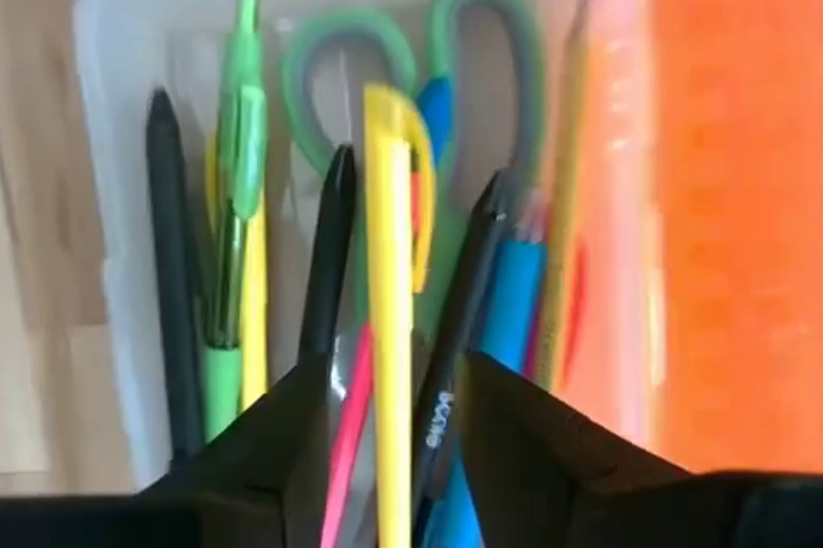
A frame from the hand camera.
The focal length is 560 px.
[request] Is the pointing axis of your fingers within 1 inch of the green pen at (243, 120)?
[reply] No.
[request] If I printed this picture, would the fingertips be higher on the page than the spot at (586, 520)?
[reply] Yes.
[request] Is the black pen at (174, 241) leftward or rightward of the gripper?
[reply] left
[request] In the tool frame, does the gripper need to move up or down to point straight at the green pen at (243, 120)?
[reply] up
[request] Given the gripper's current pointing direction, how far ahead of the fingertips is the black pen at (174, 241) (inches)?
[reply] 2.0
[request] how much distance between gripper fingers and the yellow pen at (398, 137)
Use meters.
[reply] 0.055
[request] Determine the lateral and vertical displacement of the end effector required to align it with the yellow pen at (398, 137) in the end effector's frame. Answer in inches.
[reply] 0.2 to the right / 1.6 up
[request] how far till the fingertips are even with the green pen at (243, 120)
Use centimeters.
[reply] 5.3
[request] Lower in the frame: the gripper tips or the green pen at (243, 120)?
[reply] The gripper tips.
